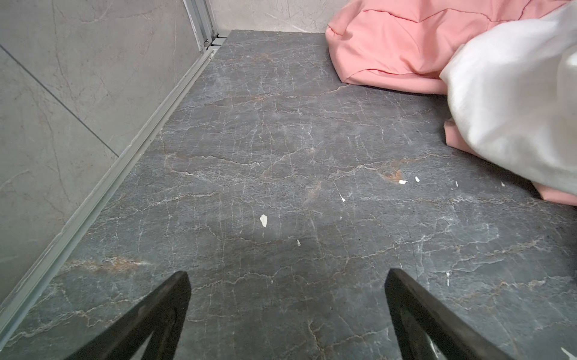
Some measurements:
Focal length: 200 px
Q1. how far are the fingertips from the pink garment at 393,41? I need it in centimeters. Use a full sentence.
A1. The gap from the gripper tips to the pink garment at 393,41 is around 28.8 cm.

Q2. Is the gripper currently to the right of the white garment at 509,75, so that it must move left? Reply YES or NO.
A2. NO

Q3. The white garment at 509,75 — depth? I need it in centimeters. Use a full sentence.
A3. In camera coordinates, the white garment at 509,75 has a depth of 17.4 cm.

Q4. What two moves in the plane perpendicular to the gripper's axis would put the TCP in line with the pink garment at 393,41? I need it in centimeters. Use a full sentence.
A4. The sideways and vertical offset from the gripper's axis to the pink garment at 393,41 is 13.5 cm to the right and 11.1 cm up.

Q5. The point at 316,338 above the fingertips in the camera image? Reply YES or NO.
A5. NO.

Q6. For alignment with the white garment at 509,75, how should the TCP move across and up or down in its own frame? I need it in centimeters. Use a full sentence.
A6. The alignment correction needed for the white garment at 509,75 in the end effector's frame is 19.4 cm to the right and 7.9 cm up.

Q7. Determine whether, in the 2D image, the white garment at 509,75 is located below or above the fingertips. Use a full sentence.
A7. The white garment at 509,75 appears above the fingertips in the 2D image.

